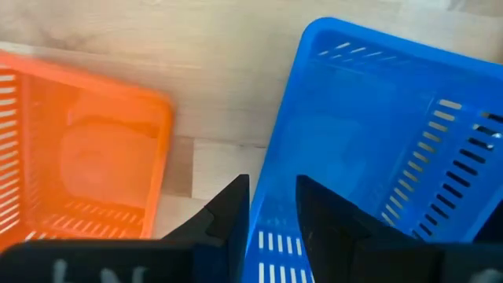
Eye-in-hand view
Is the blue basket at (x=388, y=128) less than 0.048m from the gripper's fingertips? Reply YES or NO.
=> NO
